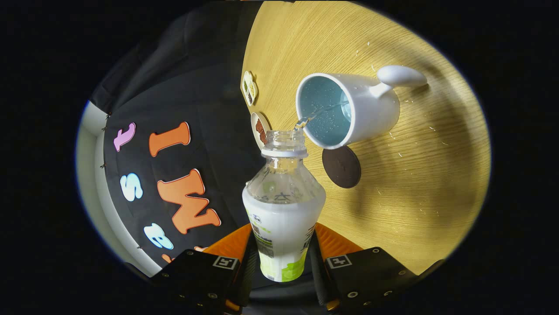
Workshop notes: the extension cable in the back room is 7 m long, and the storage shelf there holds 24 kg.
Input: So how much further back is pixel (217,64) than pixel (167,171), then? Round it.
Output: 11 centimeters
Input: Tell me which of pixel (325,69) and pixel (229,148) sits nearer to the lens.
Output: pixel (325,69)
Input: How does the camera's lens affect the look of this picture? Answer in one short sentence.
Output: The wide fisheye lens bends the scene and leaves black around the edges.
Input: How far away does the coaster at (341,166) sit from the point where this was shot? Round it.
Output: 26 centimeters
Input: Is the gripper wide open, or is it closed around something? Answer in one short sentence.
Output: It is closed around a bottle.
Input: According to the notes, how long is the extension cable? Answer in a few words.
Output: 7 m long
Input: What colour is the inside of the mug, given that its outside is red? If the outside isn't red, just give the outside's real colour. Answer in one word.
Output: White
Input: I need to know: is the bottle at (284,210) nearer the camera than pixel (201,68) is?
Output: yes
